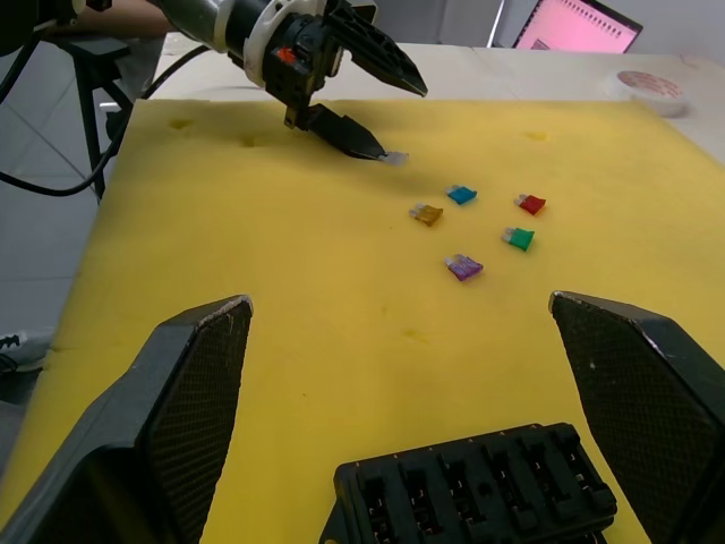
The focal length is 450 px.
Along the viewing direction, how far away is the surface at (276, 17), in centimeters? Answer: The surface at (276, 17) sits about 29.4 centimeters away.
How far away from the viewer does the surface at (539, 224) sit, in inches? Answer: Somewhere near 12.5 inches.
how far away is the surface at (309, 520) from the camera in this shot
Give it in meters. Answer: The surface at (309, 520) sits about 0.161 meters away.
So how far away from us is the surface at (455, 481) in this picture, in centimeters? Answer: That's 16.0 centimeters.
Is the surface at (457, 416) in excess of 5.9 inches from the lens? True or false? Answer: true
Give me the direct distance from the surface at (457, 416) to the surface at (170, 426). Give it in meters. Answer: Just about 0.160 meters.
